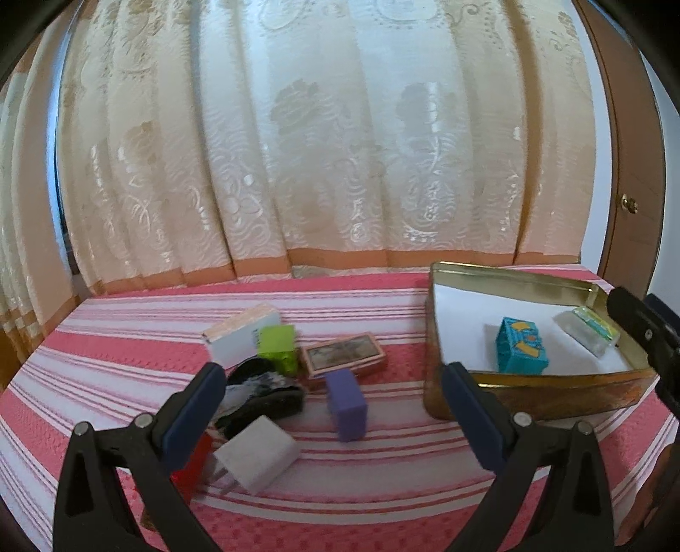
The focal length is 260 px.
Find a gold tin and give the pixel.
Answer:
(437, 306)

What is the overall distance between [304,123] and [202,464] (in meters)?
0.399

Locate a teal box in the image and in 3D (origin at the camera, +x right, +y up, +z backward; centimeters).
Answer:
(520, 346), at (16.4, -4.9, -17.9)

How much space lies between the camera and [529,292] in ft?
0.947

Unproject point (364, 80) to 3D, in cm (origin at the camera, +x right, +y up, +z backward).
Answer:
(4.4, 29.2, -27.2)

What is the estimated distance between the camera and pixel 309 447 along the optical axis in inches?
6.30

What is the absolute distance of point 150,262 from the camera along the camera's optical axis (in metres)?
0.378

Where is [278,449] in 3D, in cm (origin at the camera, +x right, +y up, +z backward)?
(-3.4, -10.0, -13.9)

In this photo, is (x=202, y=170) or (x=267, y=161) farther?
(x=267, y=161)

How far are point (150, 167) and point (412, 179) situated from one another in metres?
0.413

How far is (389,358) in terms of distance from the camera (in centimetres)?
24.1

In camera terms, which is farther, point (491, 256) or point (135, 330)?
point (491, 256)

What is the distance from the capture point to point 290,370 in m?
0.218

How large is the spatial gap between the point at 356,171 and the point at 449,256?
8.45 inches

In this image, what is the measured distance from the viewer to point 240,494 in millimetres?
123

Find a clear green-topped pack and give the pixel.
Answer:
(588,333)

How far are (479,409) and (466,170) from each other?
37.7 cm

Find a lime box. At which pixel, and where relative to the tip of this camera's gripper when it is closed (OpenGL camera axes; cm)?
(279, 347), offset (-4.5, -1.5, -8.5)

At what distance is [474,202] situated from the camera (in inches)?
14.63

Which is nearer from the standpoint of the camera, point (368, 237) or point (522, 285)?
point (522, 285)

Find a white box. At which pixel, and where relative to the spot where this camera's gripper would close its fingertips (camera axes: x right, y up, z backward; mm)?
(239, 335), offset (-85, -7, -97)

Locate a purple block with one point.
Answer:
(347, 403)

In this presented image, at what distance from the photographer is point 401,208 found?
376 mm
